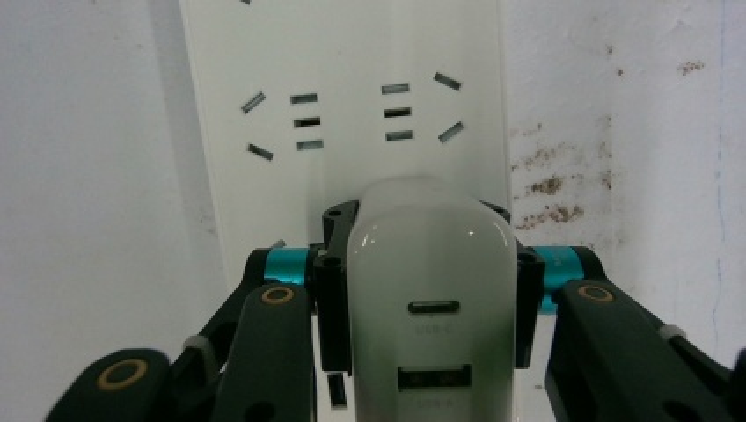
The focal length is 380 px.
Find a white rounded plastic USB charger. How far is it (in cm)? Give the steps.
Pixel: (431, 298)
Endpoints: (349, 298), (516, 298)
Size in pixels = 516 − 349 = 167 px
Real size ≈ 3.1 cm
Distance = focal length × real size / size in pixels = 380 × 3.1 / 167 = 7.1 cm
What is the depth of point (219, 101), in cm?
10.7
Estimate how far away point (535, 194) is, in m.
0.136
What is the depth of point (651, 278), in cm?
14.0
